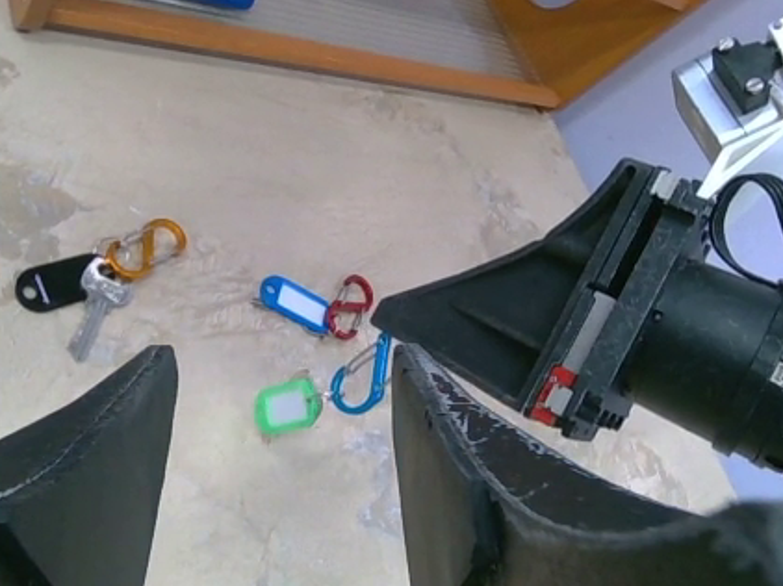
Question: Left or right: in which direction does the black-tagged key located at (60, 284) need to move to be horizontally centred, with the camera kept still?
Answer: Right

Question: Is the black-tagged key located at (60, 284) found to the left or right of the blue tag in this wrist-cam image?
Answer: Left

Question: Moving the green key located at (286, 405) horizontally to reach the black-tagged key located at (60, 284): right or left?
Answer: Left

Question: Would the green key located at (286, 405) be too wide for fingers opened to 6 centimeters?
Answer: No

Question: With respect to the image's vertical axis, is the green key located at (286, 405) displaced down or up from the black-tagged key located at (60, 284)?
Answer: Down

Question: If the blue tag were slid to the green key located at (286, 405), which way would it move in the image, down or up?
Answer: Down

